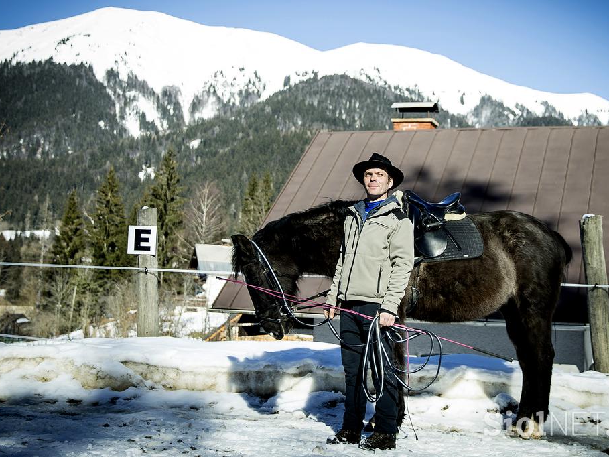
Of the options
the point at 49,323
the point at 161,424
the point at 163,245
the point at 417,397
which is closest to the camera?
the point at 161,424

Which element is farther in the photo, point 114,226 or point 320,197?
point 114,226

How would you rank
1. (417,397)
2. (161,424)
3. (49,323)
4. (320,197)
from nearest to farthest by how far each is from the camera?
(161,424) → (417,397) → (320,197) → (49,323)

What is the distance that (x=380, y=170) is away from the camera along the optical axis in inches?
155

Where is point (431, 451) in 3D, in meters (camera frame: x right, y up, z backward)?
(0.83, -1.47, -3.81)

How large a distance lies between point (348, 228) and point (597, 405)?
261cm

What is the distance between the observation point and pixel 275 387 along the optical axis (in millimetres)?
5237

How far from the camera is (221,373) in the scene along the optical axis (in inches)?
207

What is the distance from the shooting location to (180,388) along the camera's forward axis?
5.24m

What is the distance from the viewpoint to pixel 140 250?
643 cm

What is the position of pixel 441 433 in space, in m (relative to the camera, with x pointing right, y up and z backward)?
(1.03, -1.54, -4.35)

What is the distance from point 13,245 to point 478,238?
76876 mm

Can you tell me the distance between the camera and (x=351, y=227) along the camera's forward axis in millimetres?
3993

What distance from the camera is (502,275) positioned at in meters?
4.63

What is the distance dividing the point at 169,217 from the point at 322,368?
4777 cm

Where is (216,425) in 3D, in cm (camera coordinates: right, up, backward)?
(-65, -145, -422)

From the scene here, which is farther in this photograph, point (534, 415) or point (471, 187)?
point (471, 187)

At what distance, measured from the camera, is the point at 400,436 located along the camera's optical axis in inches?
164

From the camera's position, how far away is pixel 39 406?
4.75 meters

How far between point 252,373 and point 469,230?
2.31 meters

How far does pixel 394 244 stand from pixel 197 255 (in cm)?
4150

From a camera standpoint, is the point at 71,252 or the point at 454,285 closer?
the point at 454,285

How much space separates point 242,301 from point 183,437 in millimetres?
6175
